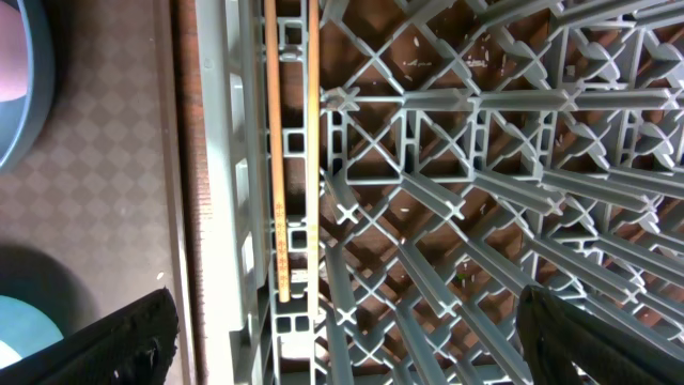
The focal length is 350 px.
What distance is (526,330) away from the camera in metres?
0.088

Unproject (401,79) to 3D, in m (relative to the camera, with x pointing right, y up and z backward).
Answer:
(0.042, 0.075, -0.235)

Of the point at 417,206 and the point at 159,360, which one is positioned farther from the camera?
the point at 417,206

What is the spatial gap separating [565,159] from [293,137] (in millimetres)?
195

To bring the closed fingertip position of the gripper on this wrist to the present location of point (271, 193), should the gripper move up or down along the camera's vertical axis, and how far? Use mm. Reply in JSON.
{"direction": "up", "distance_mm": 33}

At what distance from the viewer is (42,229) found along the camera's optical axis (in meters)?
0.235

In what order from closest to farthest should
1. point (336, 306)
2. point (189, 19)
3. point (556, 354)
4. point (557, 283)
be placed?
point (556, 354) < point (336, 306) < point (189, 19) < point (557, 283)

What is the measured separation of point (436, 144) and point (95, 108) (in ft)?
0.742

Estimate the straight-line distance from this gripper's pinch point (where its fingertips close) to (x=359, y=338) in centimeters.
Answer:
18.7

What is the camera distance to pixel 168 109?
0.745ft

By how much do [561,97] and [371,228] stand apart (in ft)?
0.481

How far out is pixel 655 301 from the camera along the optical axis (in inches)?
10.99

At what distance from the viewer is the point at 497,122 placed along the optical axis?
23.9 cm

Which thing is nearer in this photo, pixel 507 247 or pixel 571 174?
pixel 571 174

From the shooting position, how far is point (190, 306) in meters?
0.259

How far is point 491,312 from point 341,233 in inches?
5.90

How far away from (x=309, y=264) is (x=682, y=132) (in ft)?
0.928

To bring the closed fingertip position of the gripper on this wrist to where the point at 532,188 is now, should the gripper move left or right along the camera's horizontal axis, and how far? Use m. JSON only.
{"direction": "right", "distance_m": 0.107}

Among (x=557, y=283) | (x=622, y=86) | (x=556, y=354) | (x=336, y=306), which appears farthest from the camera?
(x=557, y=283)

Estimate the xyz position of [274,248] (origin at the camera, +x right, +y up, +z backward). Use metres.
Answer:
(-0.045, -0.040, -0.242)

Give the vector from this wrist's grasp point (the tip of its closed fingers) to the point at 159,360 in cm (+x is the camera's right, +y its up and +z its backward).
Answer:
(-4.7, -1.0, 0.3)

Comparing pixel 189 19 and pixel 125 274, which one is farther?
pixel 125 274

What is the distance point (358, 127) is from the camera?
0.748ft

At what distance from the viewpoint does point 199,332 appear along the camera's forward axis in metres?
0.266

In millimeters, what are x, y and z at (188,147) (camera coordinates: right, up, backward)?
(-102, 30, -234)

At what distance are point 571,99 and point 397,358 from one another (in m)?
0.226

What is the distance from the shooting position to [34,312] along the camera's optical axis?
0.751 ft
